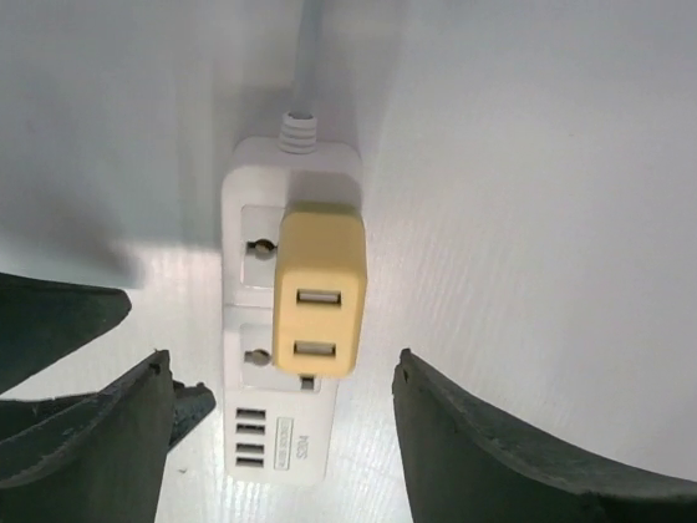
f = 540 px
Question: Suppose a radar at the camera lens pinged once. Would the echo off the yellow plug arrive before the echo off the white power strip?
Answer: yes

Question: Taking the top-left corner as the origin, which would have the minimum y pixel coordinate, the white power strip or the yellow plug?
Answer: the yellow plug

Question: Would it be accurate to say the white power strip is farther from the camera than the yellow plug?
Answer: yes

